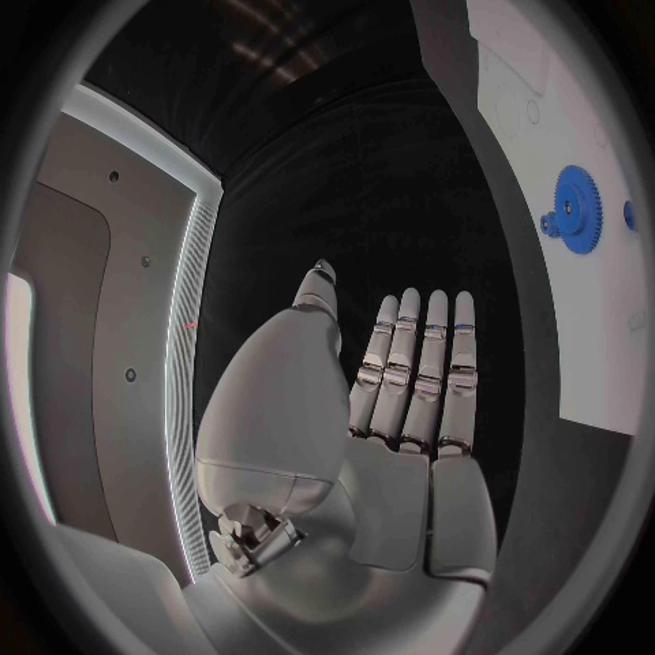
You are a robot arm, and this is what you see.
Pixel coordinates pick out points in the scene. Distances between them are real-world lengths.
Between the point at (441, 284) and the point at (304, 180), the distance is 65.2 centimeters.
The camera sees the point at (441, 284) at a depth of 45.0 centimeters.
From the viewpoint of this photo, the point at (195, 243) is 101.0 centimeters away.
